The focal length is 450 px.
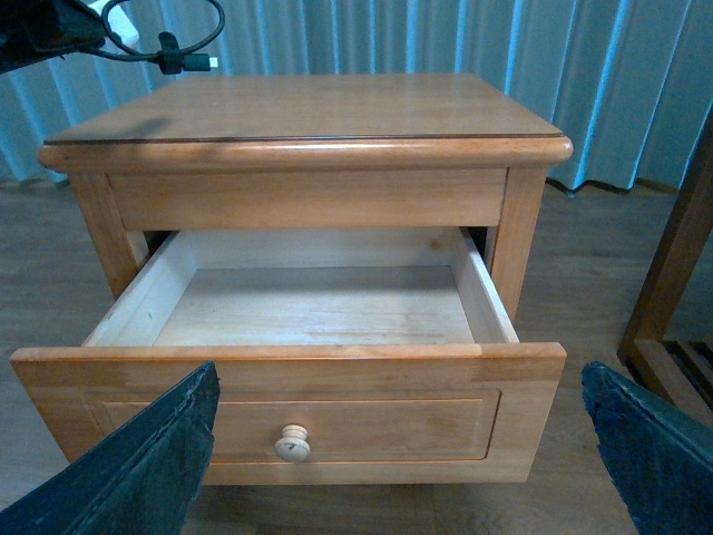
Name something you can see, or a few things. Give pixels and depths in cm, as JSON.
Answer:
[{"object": "drawer", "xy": [368, 417], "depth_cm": 31.8}, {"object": "round knob", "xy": [293, 441], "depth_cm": 30.6}]

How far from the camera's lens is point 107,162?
0.390m

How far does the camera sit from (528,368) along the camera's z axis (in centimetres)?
29.2

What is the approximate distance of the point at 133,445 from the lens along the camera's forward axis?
0.073m

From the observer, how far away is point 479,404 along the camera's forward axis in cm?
31.1

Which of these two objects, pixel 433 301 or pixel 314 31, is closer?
pixel 433 301

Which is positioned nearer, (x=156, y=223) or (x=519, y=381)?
(x=519, y=381)

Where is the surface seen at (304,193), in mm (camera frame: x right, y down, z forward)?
(-49, -74, 413)

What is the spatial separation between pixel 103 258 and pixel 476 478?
0.414 m

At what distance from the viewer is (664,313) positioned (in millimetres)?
789

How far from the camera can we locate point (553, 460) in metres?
0.669

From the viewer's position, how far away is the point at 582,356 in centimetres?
86.4

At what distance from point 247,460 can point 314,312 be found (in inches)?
7.45

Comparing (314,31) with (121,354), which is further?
(314,31)

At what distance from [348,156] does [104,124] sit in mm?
260

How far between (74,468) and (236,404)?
9.97 inches

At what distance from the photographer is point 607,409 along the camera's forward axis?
0.089 metres

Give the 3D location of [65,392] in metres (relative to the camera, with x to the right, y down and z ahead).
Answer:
(-0.204, 0.084, 0.307)
